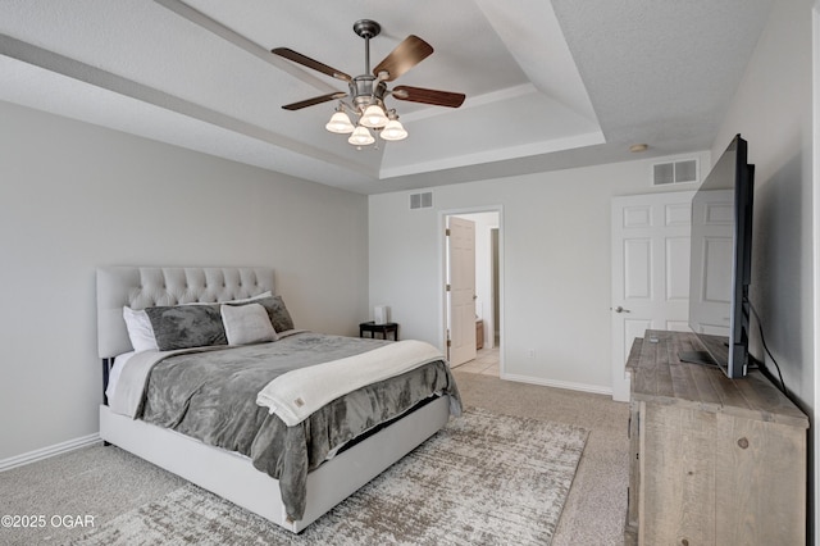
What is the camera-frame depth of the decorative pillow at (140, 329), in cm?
307.6
